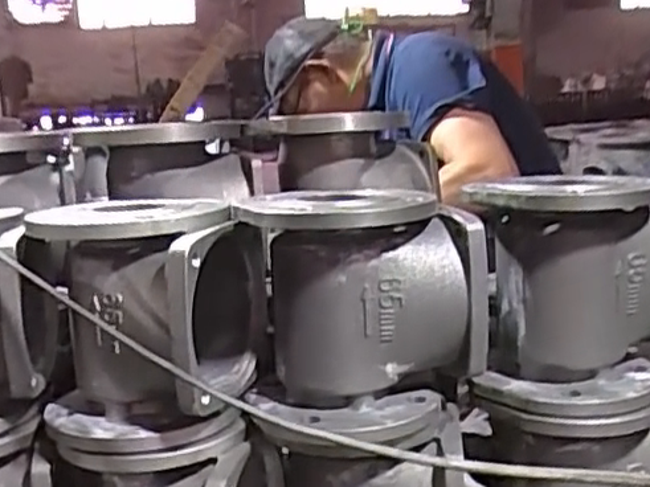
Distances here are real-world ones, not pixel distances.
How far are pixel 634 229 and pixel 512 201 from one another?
111 millimetres

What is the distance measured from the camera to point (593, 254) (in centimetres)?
68.4

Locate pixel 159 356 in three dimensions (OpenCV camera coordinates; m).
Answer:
(-0.128, 0.087, 0.611)

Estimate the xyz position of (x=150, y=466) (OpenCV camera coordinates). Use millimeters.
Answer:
(-146, 187, 662)

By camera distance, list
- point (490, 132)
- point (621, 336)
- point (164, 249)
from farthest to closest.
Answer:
point (490, 132) → point (621, 336) → point (164, 249)

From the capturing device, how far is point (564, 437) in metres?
0.691

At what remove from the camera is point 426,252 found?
0.677 m

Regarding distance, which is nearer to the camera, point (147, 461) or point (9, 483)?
point (147, 461)

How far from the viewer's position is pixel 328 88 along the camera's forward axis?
142.7 centimetres

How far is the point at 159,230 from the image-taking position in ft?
2.070

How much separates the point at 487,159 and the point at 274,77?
429mm

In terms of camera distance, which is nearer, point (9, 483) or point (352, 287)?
point (352, 287)

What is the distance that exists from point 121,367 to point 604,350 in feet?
1.429

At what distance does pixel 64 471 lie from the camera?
703 mm

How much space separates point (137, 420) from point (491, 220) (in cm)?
36.6

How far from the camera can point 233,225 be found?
26.47 inches

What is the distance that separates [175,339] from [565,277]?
13.24 inches

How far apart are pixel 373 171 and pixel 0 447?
470 millimetres

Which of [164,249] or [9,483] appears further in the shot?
[9,483]

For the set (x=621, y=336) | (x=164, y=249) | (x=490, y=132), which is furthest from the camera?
(x=490, y=132)

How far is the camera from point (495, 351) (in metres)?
0.799

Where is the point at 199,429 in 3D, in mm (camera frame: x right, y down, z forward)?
(-108, 159, 678)

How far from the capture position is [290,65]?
138.9 centimetres
